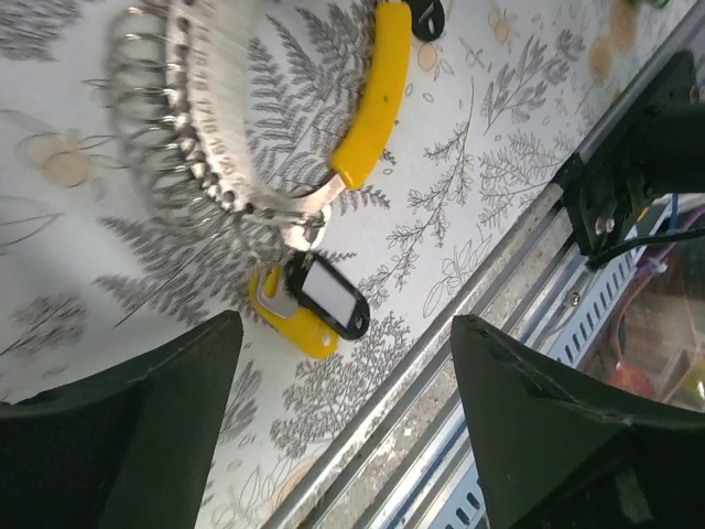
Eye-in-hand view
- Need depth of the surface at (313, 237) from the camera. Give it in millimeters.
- Estimated at 174 millimetres.
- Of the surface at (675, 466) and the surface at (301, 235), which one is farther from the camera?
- That would be the surface at (301, 235).
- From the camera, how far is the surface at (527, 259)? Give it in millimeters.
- The depth is 263 millimetres.
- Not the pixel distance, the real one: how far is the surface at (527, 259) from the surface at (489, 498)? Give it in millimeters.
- Straight line: 181 millimetres.
